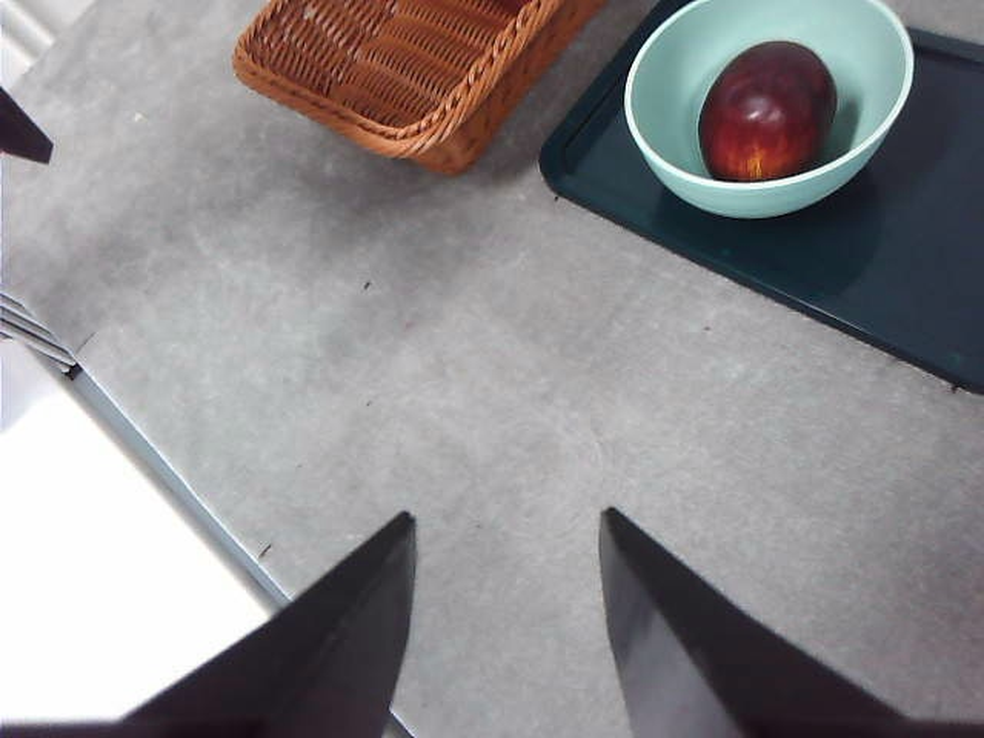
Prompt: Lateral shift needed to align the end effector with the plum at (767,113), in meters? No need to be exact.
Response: 0.11 m to the right.

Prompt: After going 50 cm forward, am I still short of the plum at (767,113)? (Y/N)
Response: N.

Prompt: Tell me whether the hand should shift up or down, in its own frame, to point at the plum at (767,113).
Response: Up.

